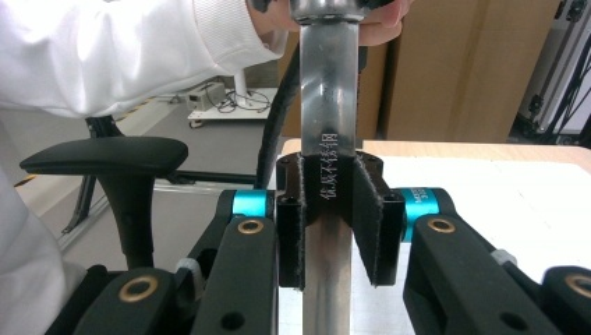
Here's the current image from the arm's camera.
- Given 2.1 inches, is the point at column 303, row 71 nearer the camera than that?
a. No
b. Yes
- a
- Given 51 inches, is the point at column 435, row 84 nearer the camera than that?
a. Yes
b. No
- b
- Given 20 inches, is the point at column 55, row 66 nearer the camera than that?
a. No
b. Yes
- b
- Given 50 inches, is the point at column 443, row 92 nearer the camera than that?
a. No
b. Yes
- a
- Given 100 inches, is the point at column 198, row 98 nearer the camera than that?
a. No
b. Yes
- b
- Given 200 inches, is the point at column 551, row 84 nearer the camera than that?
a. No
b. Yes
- b
